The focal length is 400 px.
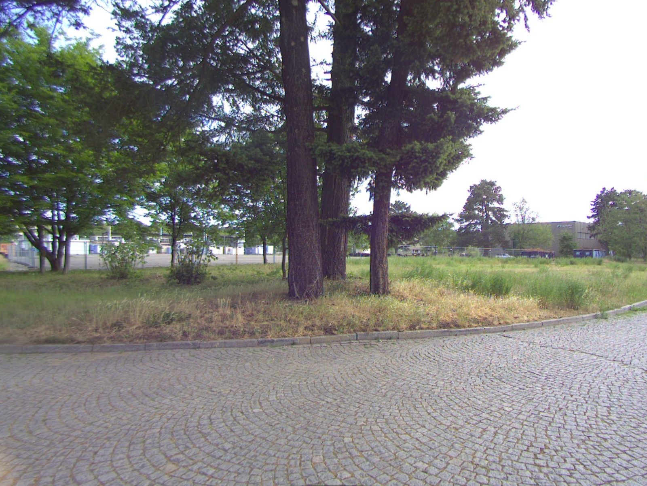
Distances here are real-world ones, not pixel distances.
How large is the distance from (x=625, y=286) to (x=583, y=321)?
7.16 meters

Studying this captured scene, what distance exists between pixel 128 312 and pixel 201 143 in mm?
3226

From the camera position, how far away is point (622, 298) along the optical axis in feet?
40.8

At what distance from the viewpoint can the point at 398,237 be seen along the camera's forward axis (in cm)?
1050

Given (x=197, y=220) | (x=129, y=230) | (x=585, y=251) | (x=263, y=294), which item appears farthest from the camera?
(x=585, y=251)

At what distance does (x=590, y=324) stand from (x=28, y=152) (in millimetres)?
21715

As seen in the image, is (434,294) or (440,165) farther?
(434,294)

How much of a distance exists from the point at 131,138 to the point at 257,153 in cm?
492

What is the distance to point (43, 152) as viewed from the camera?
17.9 metres

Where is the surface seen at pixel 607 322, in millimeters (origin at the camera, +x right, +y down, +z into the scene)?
(6452, 1736, 8827)

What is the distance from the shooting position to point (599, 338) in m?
7.02

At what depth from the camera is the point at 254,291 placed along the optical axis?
9.52 metres

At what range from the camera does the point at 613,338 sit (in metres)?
6.98

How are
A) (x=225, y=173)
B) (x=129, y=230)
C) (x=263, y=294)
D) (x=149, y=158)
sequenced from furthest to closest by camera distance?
(x=129, y=230)
(x=149, y=158)
(x=263, y=294)
(x=225, y=173)

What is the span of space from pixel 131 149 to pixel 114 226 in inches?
470

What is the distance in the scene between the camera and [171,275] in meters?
14.3

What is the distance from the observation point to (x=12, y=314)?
27.6ft

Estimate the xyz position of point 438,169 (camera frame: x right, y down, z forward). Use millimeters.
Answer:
(2323, -1414, 7929)

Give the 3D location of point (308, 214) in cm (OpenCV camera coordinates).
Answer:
(-32, -59, 863)

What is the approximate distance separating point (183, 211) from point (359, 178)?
20151mm

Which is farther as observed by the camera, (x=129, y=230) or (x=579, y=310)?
(x=129, y=230)

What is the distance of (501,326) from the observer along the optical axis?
27.5 feet

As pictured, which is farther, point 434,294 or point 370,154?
point 434,294
